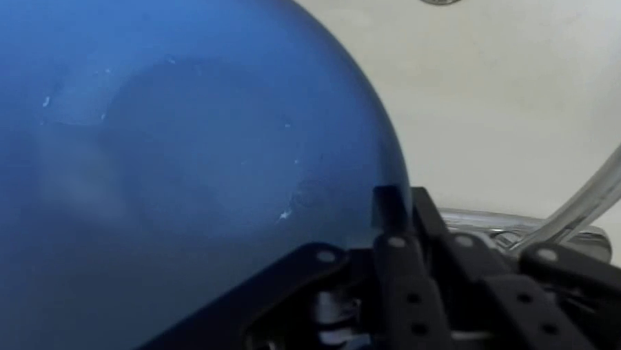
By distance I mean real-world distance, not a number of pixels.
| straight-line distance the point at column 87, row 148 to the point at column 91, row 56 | 4.0 centimeters |
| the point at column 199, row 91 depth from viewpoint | 19.9 centimeters |
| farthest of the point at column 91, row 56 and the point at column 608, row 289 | The point at column 91, row 56 |
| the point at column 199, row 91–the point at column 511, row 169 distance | 52.0 centimeters |
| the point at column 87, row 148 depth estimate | 20.6 centimeters |
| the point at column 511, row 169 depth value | 62.8 centimeters |
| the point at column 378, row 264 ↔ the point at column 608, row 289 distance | 4.8 centimeters |
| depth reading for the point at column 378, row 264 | 11.7 centimeters |
